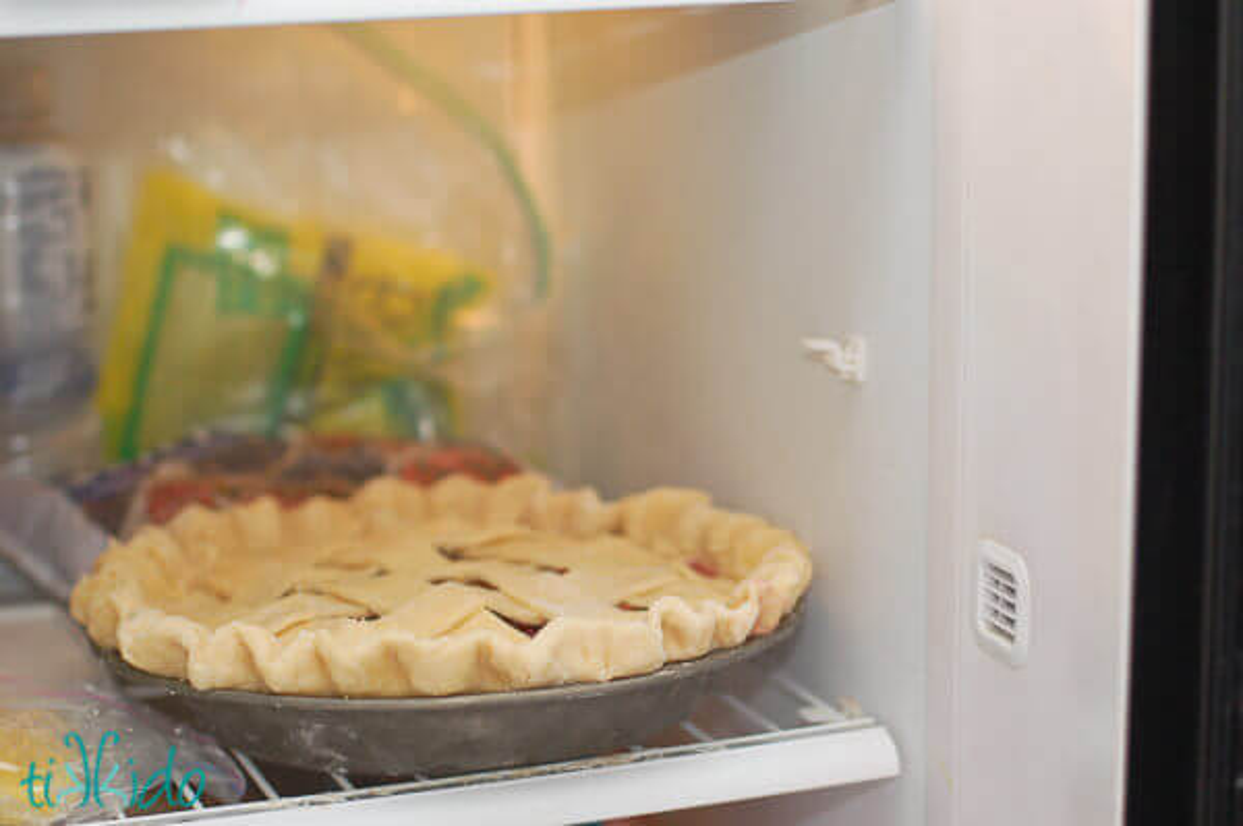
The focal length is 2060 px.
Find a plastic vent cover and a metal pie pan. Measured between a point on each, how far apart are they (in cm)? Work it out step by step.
Plastic vent cover: pixel (1003, 603), depth ~ 63.9 cm
Metal pie pan: pixel (450, 721), depth ~ 63.9 cm
Offset across the image ~ 17.5 cm
Depth offset = 63.9 - 63.9 = 0.0 cm
Total distance = sqrt(offset across the image**2 + depth offset**2) = sqrt(17.5**2 + 0.0**2) = 17.5 cm
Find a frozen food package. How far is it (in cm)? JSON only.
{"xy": [274, 323], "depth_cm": 108.4}
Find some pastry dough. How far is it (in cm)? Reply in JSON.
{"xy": [438, 586], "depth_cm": 71.6}
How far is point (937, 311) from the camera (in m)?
0.669
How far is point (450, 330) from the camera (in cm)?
106.5
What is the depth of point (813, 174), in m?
0.759
